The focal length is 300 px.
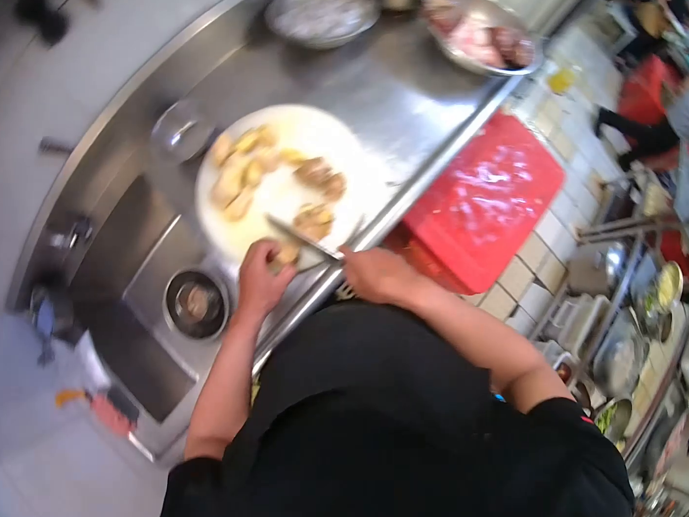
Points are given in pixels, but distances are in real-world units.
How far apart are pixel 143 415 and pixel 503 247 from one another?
128.7 cm

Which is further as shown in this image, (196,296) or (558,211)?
(558,211)

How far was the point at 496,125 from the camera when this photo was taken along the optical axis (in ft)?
3.132

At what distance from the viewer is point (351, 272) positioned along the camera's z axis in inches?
19.39

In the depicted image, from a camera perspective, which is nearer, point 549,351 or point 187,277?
point 187,277

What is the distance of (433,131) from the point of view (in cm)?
83.0

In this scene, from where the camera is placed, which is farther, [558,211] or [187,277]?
[558,211]

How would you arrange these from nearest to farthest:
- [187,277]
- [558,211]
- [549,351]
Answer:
1. [187,277]
2. [549,351]
3. [558,211]

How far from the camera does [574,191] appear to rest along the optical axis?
4.999ft

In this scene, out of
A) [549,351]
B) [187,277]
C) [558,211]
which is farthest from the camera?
[558,211]

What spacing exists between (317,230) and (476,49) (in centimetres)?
65.6

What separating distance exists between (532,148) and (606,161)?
130.6cm

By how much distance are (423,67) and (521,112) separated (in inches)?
53.40

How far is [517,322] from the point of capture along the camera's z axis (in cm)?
144.1

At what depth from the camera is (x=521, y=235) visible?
3.146ft

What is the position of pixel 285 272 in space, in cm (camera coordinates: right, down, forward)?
(-10.5, 2.6, 53.1)

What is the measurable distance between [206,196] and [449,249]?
2.396 feet

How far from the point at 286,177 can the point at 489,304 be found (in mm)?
1312

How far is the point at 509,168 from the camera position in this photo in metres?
0.954

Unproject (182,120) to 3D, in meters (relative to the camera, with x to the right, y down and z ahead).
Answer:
(-0.425, -0.346, 0.638)

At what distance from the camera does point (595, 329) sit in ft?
3.150

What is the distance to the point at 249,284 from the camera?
490 mm

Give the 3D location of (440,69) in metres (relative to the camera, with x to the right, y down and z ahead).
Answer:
(0.286, -0.576, 0.759)
